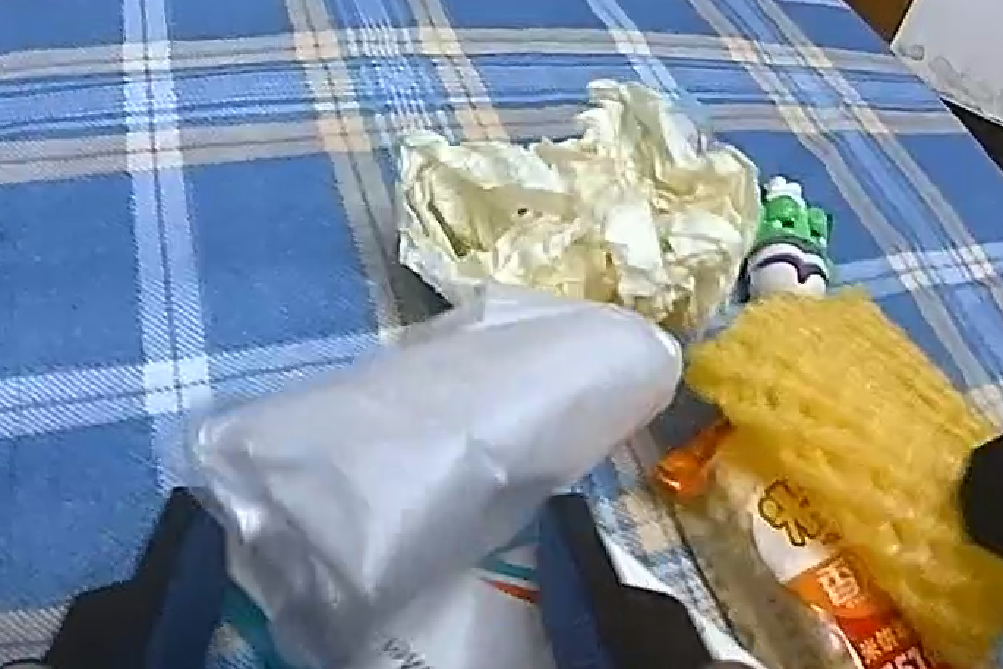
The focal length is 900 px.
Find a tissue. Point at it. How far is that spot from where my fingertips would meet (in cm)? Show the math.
Where the fingertips would meet: at (389, 519), depth: about 13.1 cm
Tissue: at (640, 217), depth: about 15.8 cm
Ahead = object depth - fingertip depth = 15.8 - 13.1 = 2.7 cm
Right of the fingertips: about 4.5 cm
Down from the fingertips: about -4.7 cm
Total distance = sqrt(ahead^2 + right^2 + down^2) = sqrt(2.7^2 + 4.5^2 + (-4.7)^2) = 7.0 cm
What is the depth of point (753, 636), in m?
0.139
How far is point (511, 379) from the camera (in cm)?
11.9
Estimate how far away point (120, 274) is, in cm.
17.9
